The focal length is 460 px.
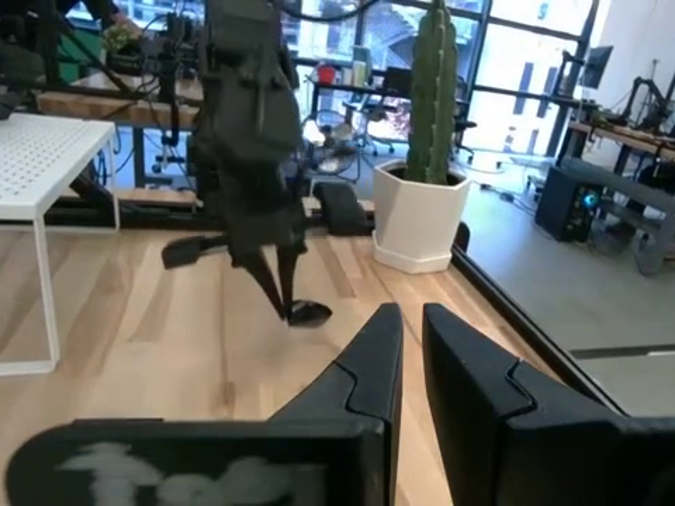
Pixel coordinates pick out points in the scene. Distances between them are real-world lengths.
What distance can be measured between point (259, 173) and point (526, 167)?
5.092 metres

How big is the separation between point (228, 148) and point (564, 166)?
3746mm

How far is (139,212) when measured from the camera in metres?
0.699

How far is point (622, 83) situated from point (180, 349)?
4.559 meters

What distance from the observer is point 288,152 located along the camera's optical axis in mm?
342

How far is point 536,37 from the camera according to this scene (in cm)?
446.5

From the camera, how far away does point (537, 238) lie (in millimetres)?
3434

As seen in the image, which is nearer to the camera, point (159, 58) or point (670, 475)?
point (670, 475)

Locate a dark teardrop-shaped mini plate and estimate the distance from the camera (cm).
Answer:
(305, 314), 51.0 cm

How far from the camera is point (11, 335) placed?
0.451 meters

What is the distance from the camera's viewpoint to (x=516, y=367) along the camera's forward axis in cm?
7.1

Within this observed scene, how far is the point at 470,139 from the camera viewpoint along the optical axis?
4876 mm

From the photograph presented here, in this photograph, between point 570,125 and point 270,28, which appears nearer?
point 270,28

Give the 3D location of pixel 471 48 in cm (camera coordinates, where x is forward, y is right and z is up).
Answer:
(452.1, 136.5, 207.7)

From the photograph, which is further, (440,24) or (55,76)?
(55,76)

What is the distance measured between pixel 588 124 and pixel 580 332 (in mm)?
2044

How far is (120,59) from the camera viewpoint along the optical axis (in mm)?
1852

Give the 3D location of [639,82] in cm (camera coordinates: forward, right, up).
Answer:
(329.8, 231.5, 131.4)
